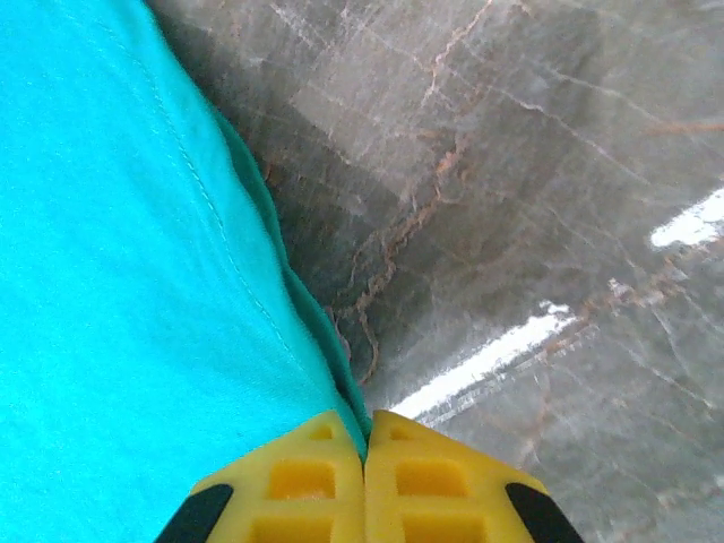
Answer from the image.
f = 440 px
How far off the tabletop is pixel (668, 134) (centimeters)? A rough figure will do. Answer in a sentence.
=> It's 0 cm up.
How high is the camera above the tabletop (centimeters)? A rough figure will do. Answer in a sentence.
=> The camera is at 10 cm.
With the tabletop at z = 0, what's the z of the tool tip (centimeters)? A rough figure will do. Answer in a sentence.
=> The tips are 3 cm up.
